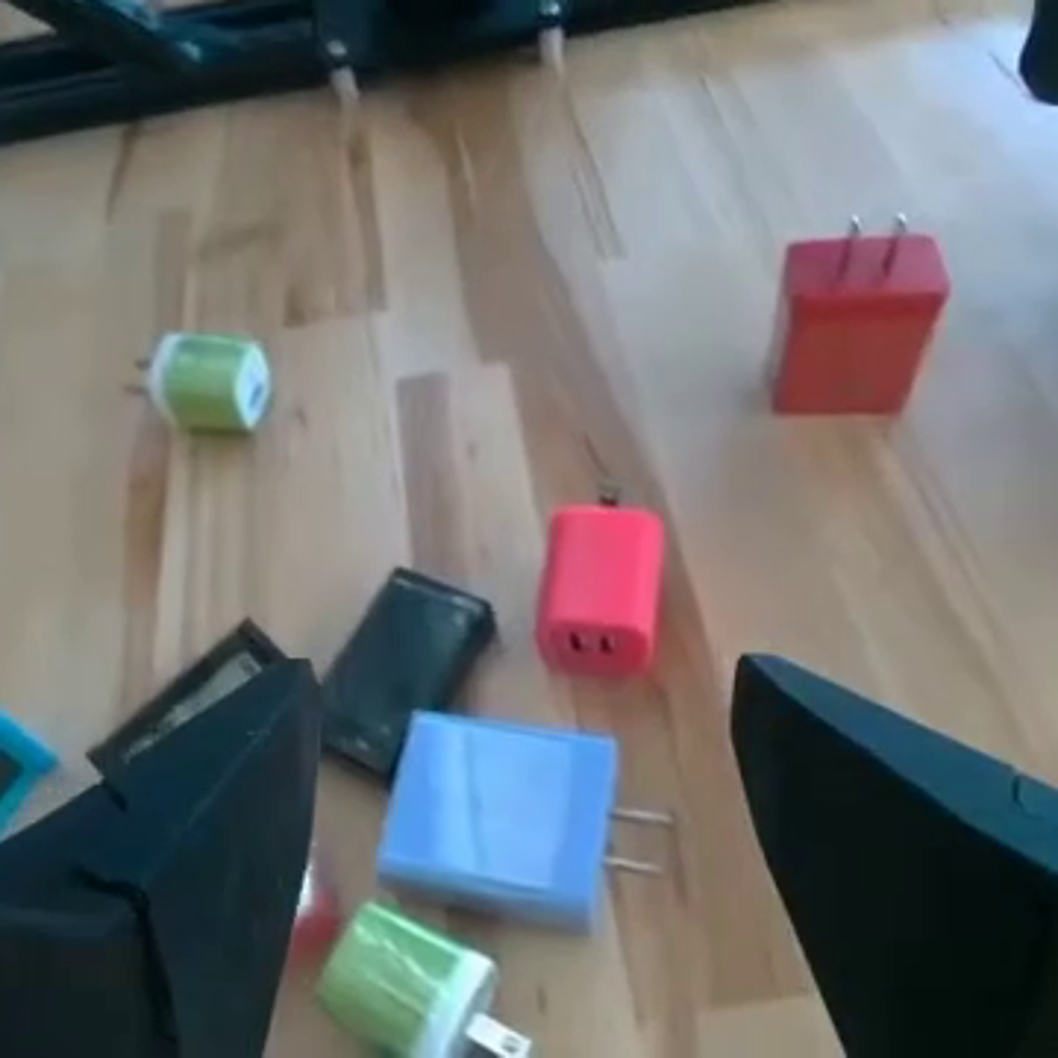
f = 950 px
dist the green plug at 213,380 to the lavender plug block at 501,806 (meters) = 0.192
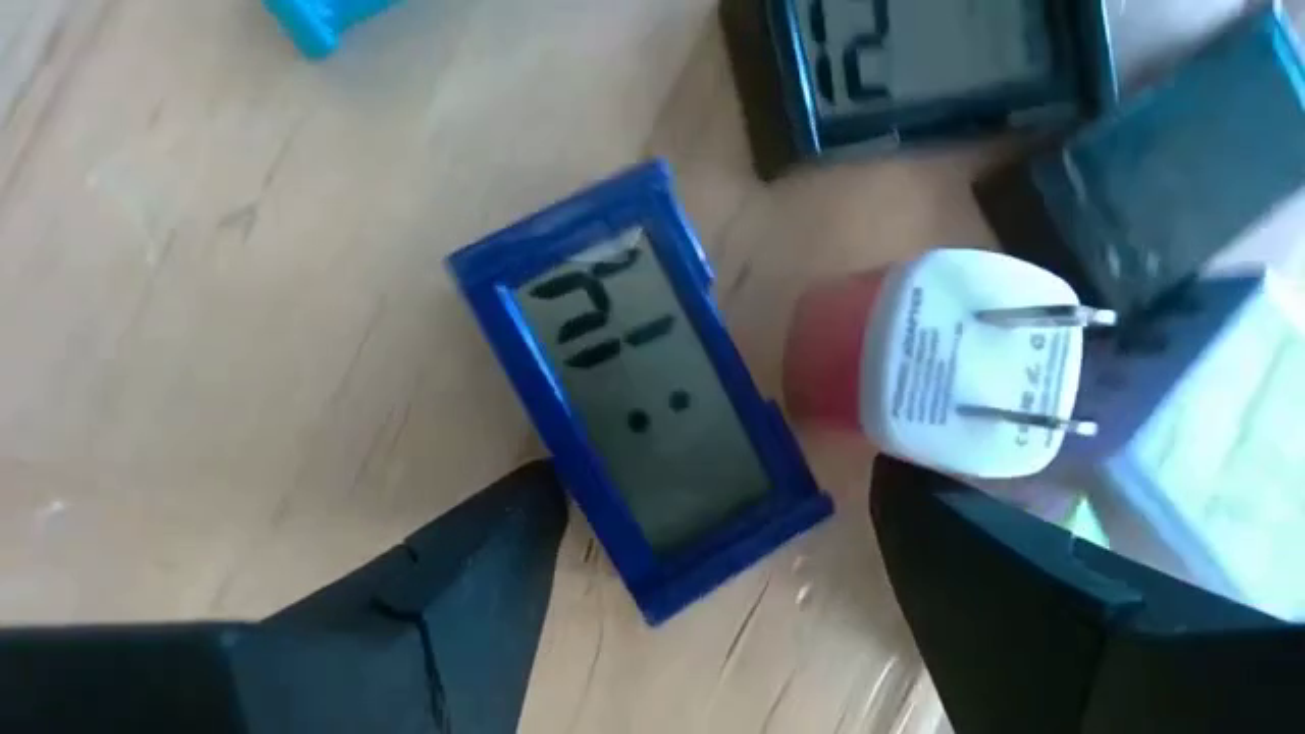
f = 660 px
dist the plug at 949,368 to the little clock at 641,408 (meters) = 0.041
